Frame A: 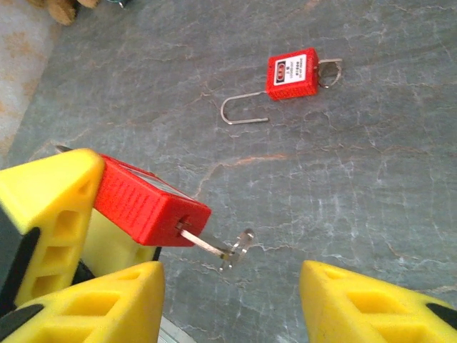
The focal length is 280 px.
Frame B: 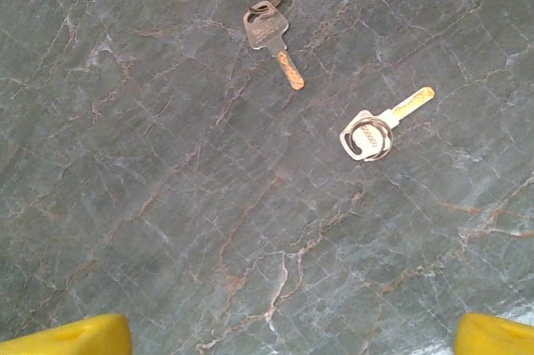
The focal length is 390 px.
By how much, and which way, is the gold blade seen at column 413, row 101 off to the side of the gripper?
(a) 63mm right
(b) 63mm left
(a)
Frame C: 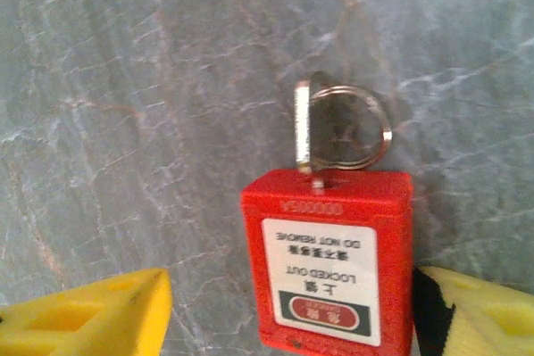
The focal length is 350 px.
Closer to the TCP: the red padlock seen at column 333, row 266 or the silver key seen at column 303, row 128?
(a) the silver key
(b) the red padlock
(b)
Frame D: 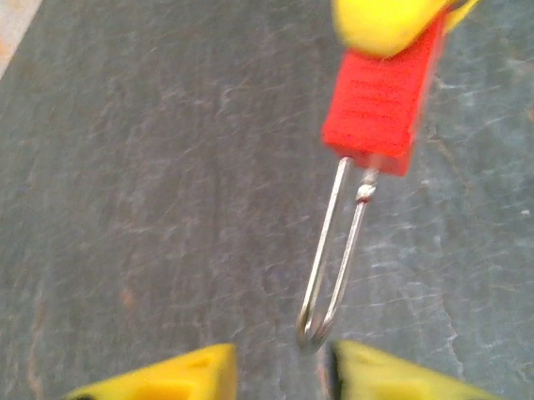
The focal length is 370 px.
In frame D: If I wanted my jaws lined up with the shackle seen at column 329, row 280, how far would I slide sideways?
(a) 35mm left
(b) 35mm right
(b)
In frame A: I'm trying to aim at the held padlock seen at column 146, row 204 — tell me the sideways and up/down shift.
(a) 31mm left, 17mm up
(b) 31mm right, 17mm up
(a)
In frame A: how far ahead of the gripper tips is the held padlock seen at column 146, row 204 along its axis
17mm.
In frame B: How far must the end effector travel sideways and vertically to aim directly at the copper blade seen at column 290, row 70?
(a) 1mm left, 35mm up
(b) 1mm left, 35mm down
(a)
